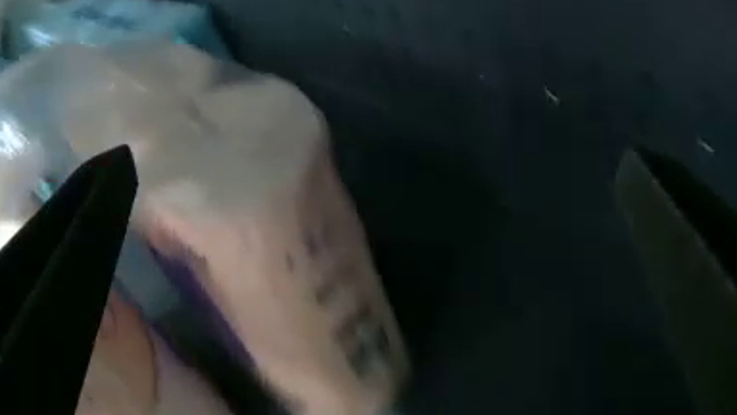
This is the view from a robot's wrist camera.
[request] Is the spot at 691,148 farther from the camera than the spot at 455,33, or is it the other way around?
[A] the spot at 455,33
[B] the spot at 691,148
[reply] A
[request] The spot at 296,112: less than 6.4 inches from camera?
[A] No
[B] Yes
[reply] A
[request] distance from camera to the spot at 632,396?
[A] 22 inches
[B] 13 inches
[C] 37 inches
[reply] B
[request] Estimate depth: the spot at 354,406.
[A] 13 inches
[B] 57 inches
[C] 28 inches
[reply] A
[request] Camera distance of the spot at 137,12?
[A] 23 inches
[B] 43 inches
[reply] A
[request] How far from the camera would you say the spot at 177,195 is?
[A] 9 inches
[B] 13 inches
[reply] A
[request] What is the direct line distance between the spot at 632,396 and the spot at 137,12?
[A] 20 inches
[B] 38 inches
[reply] A
